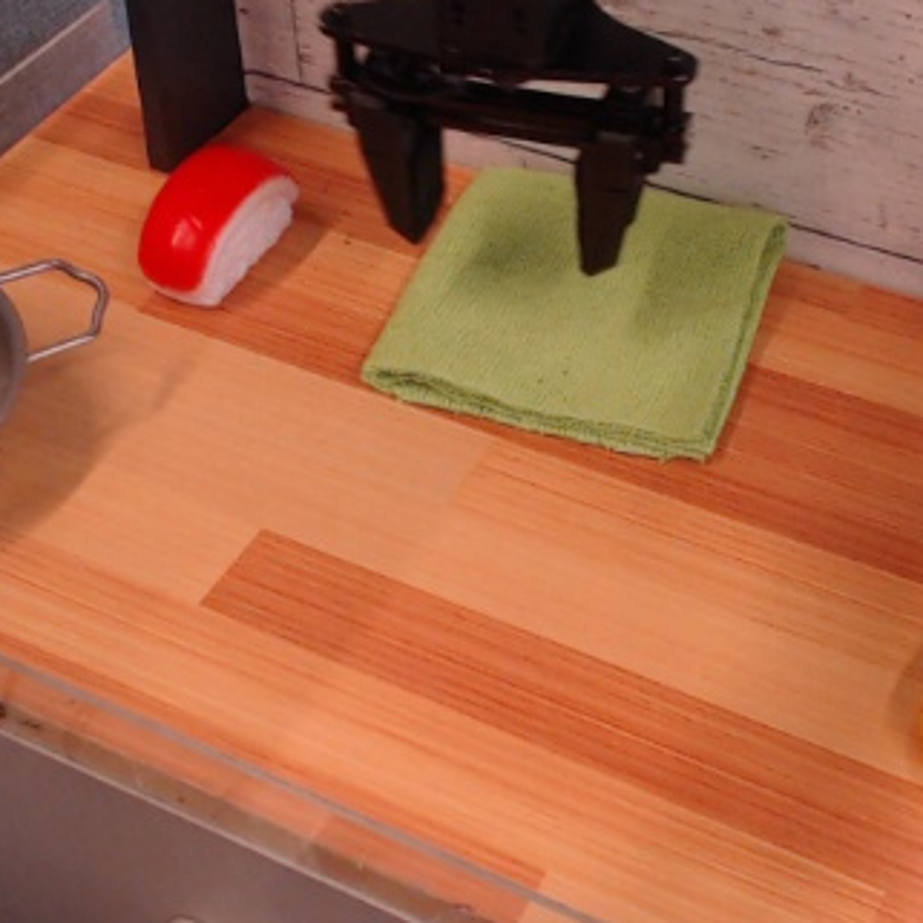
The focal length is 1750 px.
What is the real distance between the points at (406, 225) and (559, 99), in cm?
6.1
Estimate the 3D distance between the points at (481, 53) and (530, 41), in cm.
1.5
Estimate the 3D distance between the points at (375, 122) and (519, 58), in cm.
4.8
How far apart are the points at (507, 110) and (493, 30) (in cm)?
3.0
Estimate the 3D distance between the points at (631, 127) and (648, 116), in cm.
1.0
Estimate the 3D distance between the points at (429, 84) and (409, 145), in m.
0.019
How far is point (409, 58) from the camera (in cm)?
48.2
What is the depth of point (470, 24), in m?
0.443
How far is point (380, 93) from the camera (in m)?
0.468
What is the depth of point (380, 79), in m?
0.470
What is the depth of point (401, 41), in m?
0.457
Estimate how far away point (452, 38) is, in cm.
44.8
